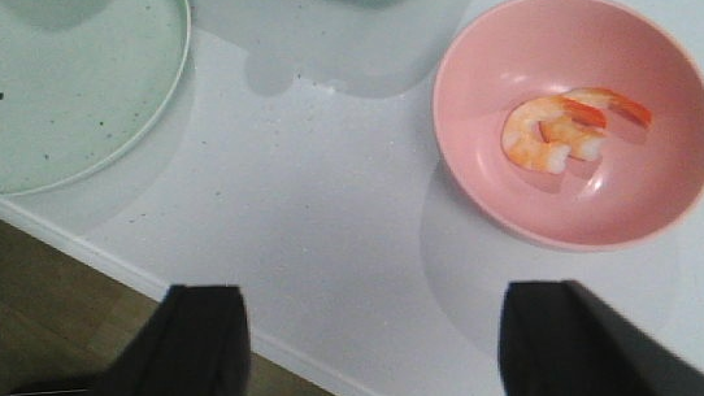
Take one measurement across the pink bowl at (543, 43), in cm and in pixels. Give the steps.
Physical size ≈ 13.2 cm
Opposite edges: (474, 20), (675, 221)
Apparent size = √((675 − 474)² + (221 − 20)²) = 284 px
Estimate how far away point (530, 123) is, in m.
0.35
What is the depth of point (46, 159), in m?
0.34
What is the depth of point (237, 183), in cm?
34.7
